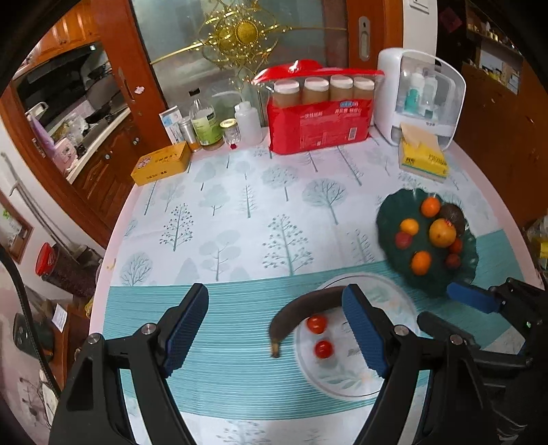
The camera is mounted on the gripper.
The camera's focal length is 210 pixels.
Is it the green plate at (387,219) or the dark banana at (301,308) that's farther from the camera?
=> The green plate is more distant.
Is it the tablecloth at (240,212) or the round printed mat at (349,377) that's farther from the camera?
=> The tablecloth is more distant.
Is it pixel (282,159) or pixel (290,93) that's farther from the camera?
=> Pixel (282,159) is more distant.
